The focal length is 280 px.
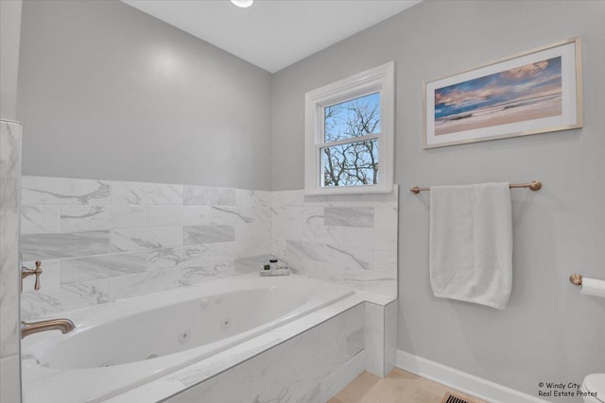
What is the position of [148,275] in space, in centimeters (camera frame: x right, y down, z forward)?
(-112, 54, 204)

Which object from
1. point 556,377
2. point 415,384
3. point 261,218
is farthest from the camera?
point 261,218

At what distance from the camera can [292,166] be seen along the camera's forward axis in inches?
110

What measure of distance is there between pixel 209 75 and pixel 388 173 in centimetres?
174

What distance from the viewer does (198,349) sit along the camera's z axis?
127 cm

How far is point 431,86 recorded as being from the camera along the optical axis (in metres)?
1.90

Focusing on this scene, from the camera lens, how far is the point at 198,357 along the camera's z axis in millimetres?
1214

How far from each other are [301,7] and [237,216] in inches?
69.4

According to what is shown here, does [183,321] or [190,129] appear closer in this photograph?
[183,321]

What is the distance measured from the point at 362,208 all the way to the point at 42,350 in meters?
2.04

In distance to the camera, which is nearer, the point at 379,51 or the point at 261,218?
the point at 379,51

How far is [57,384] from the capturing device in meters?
1.02

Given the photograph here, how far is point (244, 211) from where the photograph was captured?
8.83 ft

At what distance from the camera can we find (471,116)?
5.74 ft

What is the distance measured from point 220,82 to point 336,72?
3.40 ft

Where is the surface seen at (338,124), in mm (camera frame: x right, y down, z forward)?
(335, -714, 2586)

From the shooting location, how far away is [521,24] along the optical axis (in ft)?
5.25

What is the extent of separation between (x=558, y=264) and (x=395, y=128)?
1.25m

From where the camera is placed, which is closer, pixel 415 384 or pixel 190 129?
pixel 415 384

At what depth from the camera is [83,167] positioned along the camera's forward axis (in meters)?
1.79

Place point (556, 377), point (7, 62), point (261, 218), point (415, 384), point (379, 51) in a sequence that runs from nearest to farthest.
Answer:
point (7, 62) < point (556, 377) < point (415, 384) < point (379, 51) < point (261, 218)

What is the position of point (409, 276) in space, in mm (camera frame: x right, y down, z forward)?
(766, 533, 2006)

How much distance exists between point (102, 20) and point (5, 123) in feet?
5.75
